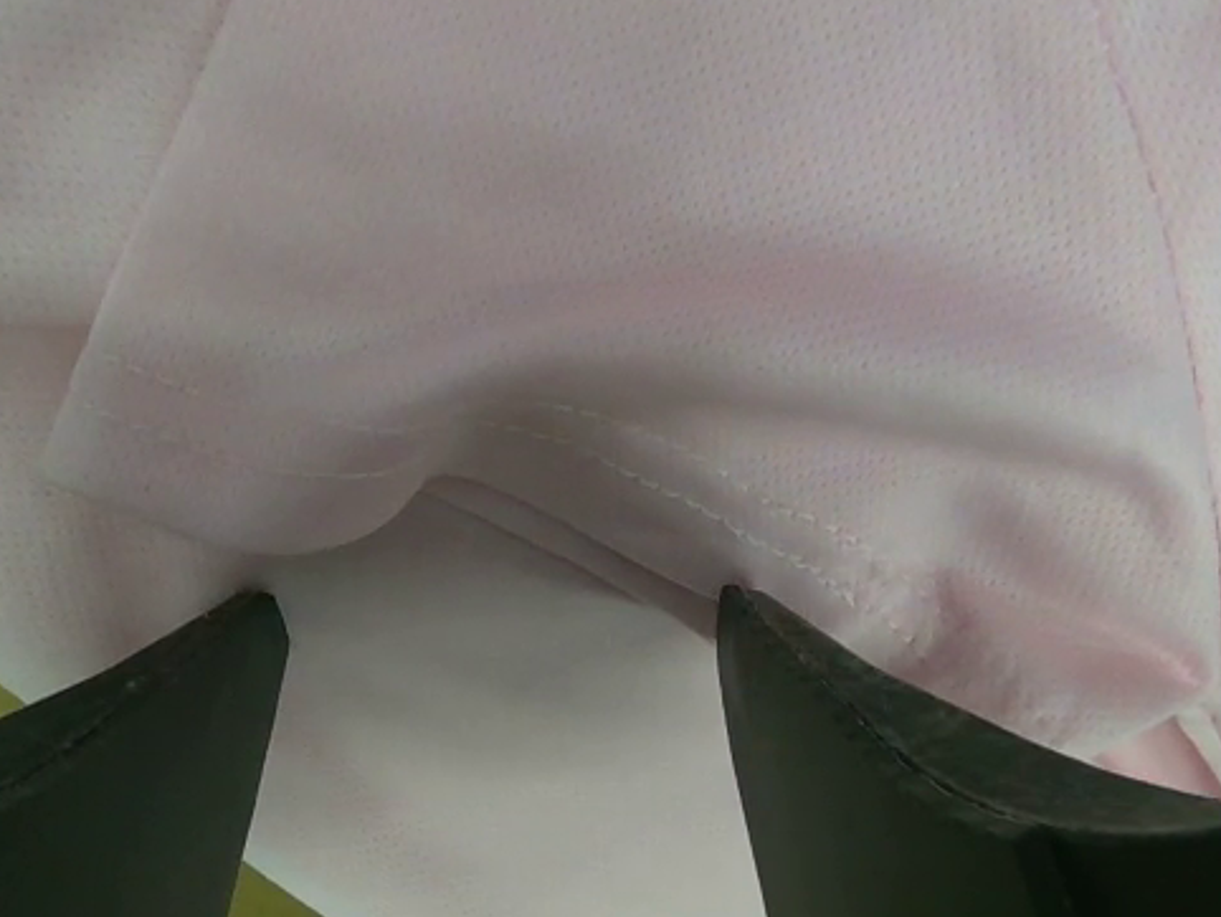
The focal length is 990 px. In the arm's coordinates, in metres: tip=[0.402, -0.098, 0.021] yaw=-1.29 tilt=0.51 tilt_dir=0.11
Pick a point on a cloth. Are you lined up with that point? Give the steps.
Cloth: at (487, 269)
Spot straight below the gripper: (497, 605)
Error right in the image ~ -0.001 m
Error up in the image ~ 0.051 m
Image right, in the arm's axes = (cos(yaw), sin(yaw)) = (cos(-1.29), sin(-1.29)) = (0.277, -0.961)
Image up, in the arm's axes = (-sin(yaw), cos(yaw)) = (0.961, 0.277)
Move = error right * image right + error up * image up = -0.001 * (0.277, -0.961) + 0.051 * (0.961, 0.277) = (0.049, 0.015) m
Goal = tip + move = (0.402, -0.098) + (0.049, 0.015) = (0.451, -0.083) m
Length of the move = sqrt(0.049**2 + 0.015**2) = 0.051 m
Lined up (within 0.02 m)? 0.051 >= 0.02, so no
